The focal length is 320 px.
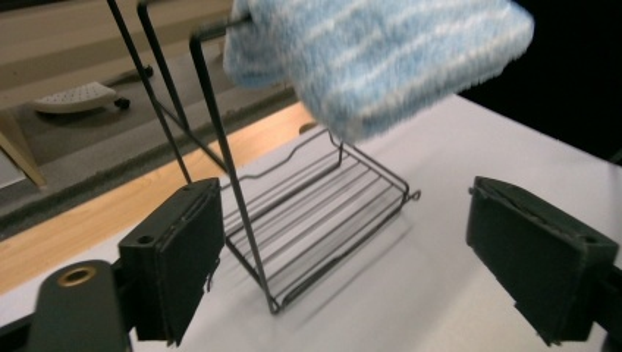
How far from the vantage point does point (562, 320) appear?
0.07 meters

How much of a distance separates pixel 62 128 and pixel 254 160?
1511mm

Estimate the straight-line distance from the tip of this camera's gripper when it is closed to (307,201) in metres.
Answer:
0.29

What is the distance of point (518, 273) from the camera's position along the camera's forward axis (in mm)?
76

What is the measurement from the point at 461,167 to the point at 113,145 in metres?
1.45

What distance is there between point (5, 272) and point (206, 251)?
412 millimetres

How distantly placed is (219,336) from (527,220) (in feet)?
0.94

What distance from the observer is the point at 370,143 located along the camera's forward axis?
48.6 centimetres

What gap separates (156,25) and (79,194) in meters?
0.71

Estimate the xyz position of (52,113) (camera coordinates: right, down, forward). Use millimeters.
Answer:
(-1281, -309, 1559)

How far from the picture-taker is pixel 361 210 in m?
0.39

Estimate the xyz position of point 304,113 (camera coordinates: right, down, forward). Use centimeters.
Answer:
(-1.3, -11.2, 57.1)

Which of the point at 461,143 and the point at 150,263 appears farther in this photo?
the point at 461,143

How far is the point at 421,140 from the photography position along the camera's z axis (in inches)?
19.40

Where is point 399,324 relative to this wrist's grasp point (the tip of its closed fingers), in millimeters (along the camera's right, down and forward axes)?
(73, 132, 183)

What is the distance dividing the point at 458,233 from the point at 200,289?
0.35 m

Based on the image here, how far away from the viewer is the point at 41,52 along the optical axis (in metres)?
1.03

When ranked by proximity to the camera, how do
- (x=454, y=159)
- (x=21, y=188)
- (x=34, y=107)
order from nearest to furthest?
(x=454, y=159) → (x=21, y=188) → (x=34, y=107)

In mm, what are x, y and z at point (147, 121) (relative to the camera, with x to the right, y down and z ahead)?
(-790, -266, 1527)

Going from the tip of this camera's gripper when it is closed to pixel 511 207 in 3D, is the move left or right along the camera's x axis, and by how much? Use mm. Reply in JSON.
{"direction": "right", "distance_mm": 39}

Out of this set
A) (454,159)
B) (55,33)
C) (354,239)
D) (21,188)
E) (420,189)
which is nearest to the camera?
(354,239)

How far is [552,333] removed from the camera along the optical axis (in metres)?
0.07

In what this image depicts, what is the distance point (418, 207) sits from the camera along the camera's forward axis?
1.300ft

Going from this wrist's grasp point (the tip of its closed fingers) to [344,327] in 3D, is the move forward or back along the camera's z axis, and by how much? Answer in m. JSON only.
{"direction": "forward", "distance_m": 0.181}

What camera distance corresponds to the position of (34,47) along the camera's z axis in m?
1.02
